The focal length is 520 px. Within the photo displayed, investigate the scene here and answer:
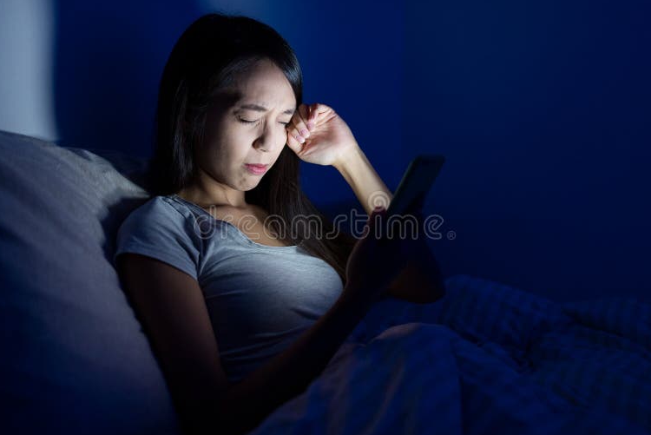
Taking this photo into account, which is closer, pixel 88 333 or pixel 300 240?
pixel 88 333

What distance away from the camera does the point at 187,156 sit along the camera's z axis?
106 cm

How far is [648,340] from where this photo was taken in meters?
1.03

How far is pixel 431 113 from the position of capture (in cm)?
201

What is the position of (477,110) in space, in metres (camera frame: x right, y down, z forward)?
(0.55, -0.38, 1.88)

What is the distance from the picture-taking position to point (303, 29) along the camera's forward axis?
164 cm

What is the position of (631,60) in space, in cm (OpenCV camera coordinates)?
(90, -46, 154)

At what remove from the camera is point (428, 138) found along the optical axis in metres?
2.03

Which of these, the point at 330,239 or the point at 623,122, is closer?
the point at 330,239

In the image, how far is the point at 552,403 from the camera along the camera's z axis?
70 centimetres

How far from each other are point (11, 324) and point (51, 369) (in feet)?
0.23

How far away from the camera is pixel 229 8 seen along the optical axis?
1409 mm

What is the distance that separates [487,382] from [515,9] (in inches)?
58.1

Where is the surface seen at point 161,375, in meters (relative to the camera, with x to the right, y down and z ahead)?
(-0.23, 0.22, 0.74)

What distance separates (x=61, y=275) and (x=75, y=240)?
0.07 m

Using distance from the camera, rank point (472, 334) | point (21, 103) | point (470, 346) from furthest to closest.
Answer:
point (472, 334), point (21, 103), point (470, 346)

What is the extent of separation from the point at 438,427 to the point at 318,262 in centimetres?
52

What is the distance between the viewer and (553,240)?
1.73 meters

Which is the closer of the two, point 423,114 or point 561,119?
point 561,119

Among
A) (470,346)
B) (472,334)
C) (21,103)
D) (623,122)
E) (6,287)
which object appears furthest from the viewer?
(623,122)

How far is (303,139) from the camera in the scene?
121 centimetres

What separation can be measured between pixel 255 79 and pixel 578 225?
3.92 feet

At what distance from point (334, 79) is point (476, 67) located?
52cm
